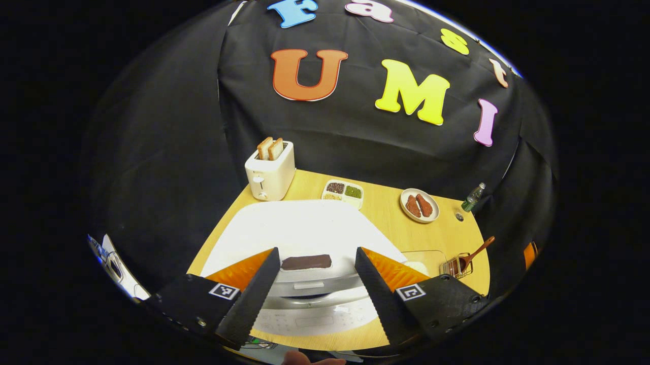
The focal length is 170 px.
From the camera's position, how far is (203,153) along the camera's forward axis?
59.1 cm

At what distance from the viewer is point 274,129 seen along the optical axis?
67.2cm

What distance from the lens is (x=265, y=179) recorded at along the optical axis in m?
0.460

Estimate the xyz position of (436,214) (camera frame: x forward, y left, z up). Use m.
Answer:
(0.526, -0.449, -0.138)

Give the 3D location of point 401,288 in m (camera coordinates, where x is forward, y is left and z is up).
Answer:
(0.069, -0.046, -0.070)

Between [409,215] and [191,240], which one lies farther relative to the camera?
[191,240]

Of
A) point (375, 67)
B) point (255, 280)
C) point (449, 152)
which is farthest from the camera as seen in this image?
point (449, 152)

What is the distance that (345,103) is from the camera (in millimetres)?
580

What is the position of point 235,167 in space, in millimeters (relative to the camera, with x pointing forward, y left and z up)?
(805, 492, 107)

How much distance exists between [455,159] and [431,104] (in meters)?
0.332

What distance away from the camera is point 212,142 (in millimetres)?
608

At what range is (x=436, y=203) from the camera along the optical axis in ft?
1.867

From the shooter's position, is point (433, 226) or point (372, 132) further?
point (372, 132)

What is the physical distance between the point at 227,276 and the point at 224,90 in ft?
2.676

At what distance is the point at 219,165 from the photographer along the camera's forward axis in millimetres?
699

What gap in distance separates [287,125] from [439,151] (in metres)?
0.719

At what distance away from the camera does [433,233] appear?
474mm

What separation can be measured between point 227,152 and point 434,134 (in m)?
1.017

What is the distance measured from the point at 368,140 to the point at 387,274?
2.125ft

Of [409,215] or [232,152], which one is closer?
[409,215]

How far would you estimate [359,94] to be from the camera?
0.549m

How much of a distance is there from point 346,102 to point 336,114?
7.1 cm

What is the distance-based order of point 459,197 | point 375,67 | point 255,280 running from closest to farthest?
point 255,280 < point 375,67 < point 459,197
